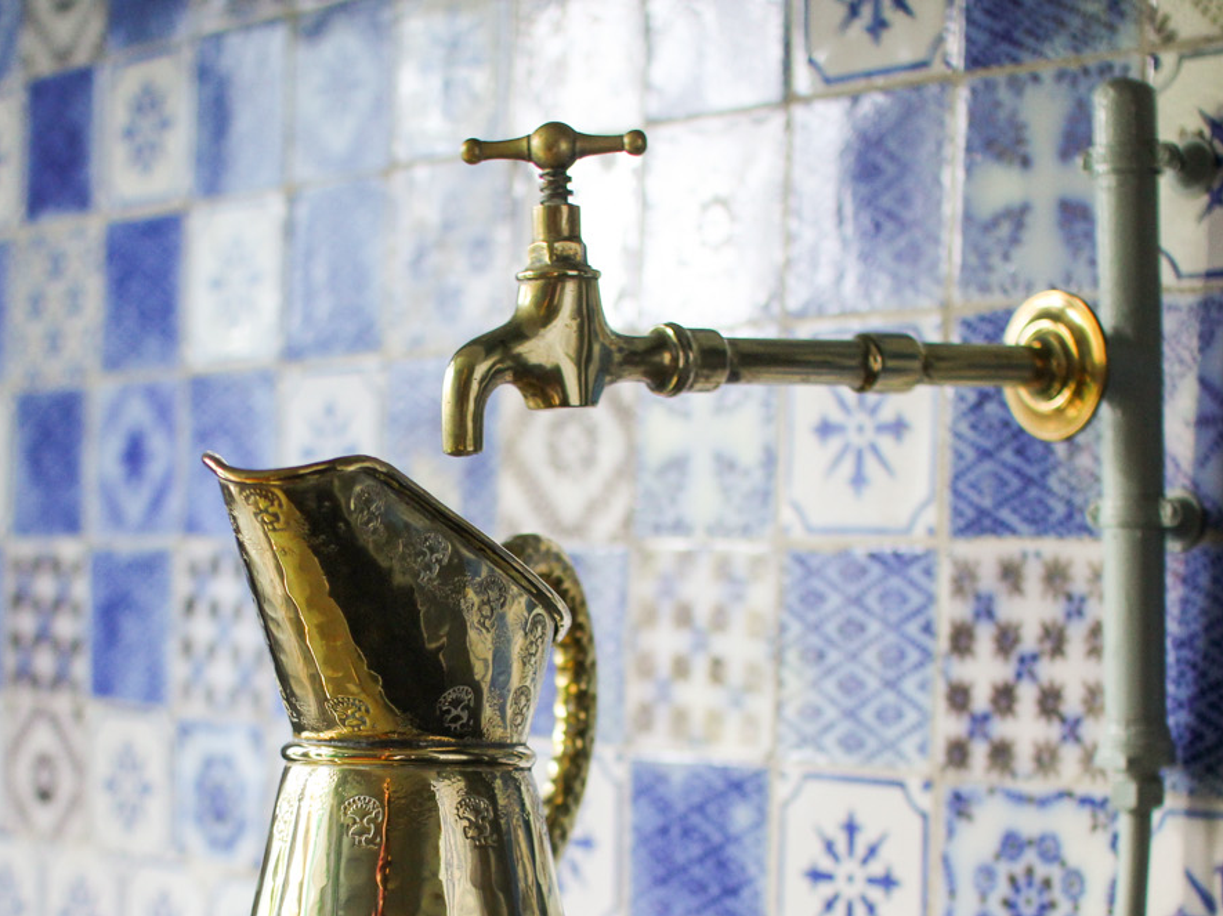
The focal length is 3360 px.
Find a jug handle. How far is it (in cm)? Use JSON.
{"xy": [567, 683], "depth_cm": 149.6}
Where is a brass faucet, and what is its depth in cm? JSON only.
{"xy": [702, 357], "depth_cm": 146.3}
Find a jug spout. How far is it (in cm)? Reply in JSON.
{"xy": [387, 605], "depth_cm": 136.1}
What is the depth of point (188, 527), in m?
2.192
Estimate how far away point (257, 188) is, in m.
2.136
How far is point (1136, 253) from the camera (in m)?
1.587
